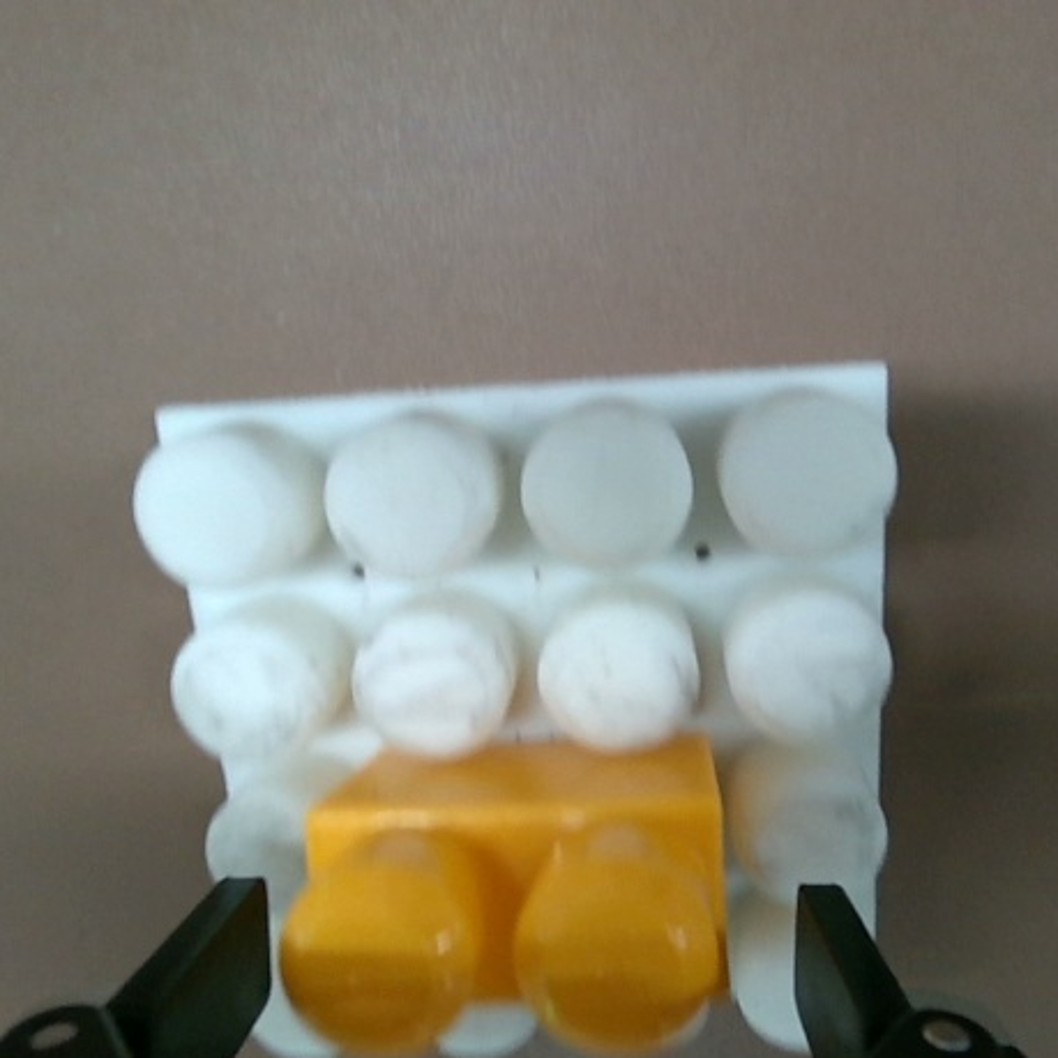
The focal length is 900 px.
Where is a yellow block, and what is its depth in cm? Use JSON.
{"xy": [547, 877], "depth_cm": 12.6}
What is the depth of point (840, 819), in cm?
15.5
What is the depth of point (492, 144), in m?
0.148
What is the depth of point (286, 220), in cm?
15.3
